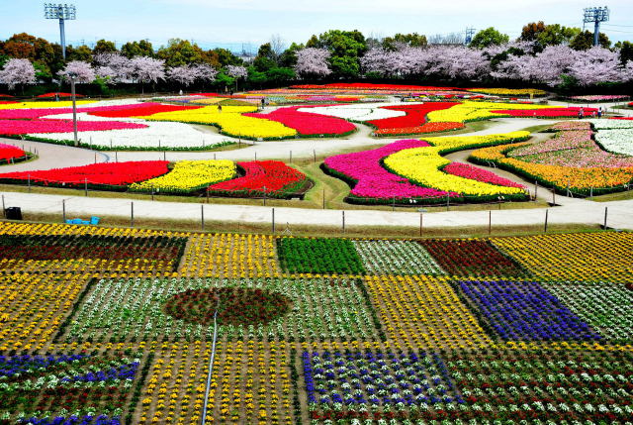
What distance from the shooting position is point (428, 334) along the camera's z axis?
1906 cm

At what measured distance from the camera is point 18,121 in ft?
206

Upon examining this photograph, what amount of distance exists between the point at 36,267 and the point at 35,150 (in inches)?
1033

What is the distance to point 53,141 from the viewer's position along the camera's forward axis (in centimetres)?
5122

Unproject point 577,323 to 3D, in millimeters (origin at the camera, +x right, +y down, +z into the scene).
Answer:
(8361, 3554, 19828)

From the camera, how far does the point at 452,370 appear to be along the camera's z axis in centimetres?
1680

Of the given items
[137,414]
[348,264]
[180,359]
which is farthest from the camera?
[348,264]

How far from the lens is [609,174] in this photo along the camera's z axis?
39.9 m

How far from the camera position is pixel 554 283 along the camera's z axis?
2309 centimetres

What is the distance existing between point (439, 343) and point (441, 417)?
386 centimetres

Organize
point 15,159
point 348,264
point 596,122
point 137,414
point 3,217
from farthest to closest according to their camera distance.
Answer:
point 596,122 → point 15,159 → point 3,217 → point 348,264 → point 137,414

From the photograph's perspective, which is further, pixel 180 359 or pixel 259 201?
pixel 259 201

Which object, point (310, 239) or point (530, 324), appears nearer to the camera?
point (530, 324)

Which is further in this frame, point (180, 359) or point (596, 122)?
point (596, 122)

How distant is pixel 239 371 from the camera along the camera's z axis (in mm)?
16500

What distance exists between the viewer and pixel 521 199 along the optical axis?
34250 mm

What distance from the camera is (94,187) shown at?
34656 millimetres

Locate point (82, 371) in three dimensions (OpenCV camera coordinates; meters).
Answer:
(-6.13, 4.14, 16.19)

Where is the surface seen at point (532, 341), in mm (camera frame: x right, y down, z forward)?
(6507, 3871, 18609)

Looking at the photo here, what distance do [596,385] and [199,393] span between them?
406 inches

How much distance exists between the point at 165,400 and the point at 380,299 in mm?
8810

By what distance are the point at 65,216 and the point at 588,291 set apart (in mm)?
23191

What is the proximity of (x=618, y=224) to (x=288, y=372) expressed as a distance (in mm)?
21328
